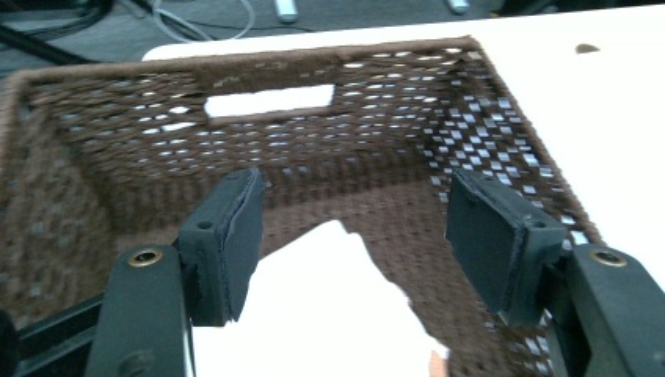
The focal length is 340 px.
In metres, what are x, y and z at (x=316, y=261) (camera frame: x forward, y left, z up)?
(0.246, 0.011, -0.053)

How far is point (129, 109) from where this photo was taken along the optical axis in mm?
193

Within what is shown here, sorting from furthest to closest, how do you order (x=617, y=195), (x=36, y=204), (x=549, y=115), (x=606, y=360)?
(x=549, y=115) → (x=617, y=195) → (x=36, y=204) → (x=606, y=360)

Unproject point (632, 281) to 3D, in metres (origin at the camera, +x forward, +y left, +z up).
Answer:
(0.061, -0.055, -0.017)

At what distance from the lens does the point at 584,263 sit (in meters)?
0.065

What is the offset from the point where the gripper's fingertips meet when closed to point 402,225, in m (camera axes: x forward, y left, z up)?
(0.162, -0.047, -0.023)

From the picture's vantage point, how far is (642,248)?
296mm

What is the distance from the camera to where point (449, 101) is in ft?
0.817

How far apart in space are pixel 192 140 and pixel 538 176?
214mm

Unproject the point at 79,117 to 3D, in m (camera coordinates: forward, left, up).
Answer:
(0.189, 0.141, 0.040)

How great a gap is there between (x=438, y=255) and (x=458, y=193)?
0.596 ft

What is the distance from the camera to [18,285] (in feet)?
0.469

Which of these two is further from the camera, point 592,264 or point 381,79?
point 381,79

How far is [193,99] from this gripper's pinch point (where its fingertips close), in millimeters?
140

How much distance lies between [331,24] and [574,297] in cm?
142.6

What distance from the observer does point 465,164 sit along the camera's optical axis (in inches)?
9.68

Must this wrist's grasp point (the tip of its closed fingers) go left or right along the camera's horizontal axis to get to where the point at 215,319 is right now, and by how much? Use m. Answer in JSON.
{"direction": "left", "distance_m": 0.037}

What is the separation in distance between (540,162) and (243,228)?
16.5 centimetres

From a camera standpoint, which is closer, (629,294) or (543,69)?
(629,294)

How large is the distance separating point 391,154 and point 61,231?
24.0cm

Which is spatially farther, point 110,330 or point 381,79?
point 381,79

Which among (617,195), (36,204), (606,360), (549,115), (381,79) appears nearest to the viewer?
(606,360)

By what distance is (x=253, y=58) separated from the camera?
0.617ft

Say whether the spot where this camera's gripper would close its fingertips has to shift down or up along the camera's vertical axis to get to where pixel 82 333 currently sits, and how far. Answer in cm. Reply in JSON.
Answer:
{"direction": "down", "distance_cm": 2.1}

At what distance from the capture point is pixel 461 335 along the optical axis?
9.45 inches

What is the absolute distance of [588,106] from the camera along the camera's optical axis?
1.220 feet

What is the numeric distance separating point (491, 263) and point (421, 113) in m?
0.208
